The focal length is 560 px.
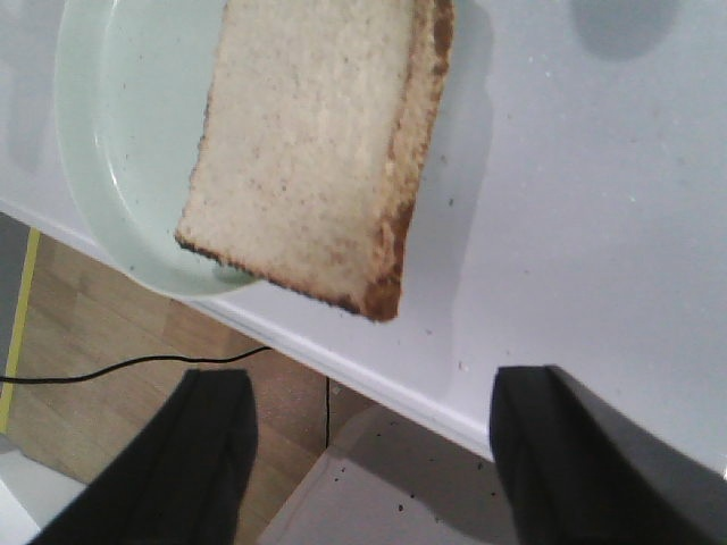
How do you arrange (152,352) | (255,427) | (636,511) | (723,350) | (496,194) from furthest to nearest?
(152,352) → (496,194) → (723,350) → (255,427) → (636,511)

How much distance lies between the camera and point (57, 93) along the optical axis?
0.276m

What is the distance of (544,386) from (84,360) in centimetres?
169.1

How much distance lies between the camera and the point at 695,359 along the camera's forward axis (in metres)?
0.162

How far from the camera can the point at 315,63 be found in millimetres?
188

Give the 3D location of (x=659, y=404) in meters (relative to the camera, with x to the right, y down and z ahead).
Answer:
(0.088, 0.043, 0.167)

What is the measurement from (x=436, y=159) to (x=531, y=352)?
74mm

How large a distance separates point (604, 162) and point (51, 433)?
188.0 cm

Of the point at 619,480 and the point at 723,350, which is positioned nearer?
the point at 619,480

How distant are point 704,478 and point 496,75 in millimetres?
147

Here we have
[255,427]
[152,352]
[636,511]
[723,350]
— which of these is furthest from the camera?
[152,352]

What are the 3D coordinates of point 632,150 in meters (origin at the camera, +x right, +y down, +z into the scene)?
(0.082, -0.033, 0.170)

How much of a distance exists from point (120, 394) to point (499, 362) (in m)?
1.512

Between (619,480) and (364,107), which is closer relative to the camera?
(619,480)

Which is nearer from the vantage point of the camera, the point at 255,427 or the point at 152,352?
the point at 255,427

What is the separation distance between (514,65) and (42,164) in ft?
0.908

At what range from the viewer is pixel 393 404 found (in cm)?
21.2

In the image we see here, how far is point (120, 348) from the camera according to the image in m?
1.489

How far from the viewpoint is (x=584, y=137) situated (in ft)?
0.580

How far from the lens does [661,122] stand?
0.166m

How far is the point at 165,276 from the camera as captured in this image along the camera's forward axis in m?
0.260

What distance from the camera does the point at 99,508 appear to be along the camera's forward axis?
7.6 centimetres

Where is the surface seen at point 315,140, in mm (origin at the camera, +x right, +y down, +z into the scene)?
(-15, -39, 183)
